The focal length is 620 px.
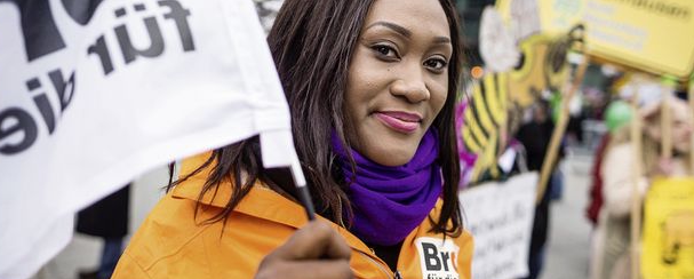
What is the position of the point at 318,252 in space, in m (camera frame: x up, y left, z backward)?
(-0.16, 0.04, -0.91)

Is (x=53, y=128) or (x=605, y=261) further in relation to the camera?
(x=605, y=261)

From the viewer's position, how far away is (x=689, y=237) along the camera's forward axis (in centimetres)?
329

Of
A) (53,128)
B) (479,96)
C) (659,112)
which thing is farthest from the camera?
(659,112)

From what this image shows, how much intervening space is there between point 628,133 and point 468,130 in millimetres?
1582

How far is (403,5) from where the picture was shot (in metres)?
1.30

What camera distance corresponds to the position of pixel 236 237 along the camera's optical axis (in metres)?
1.21

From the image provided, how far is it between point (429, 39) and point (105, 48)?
66 cm

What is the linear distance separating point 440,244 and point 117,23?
0.97m

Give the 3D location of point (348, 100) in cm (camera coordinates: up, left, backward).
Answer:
(8, 0, -130)

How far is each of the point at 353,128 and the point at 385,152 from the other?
3.4 inches

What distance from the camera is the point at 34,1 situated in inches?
36.2

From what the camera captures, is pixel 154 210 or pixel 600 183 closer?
pixel 154 210

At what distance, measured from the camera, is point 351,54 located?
1287 millimetres

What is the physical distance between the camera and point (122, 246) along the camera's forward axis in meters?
5.05

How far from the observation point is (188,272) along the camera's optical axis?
1.15 metres

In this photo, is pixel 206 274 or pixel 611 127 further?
pixel 611 127

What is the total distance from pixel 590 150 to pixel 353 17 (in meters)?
19.1

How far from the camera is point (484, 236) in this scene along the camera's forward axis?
305 cm

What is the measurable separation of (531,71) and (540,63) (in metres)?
0.07

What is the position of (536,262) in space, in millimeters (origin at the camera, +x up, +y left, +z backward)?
(-890, -1374, -4457)

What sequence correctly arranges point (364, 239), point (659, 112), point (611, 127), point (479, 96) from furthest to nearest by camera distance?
point (611, 127), point (659, 112), point (479, 96), point (364, 239)

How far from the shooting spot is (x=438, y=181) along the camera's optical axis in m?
1.53
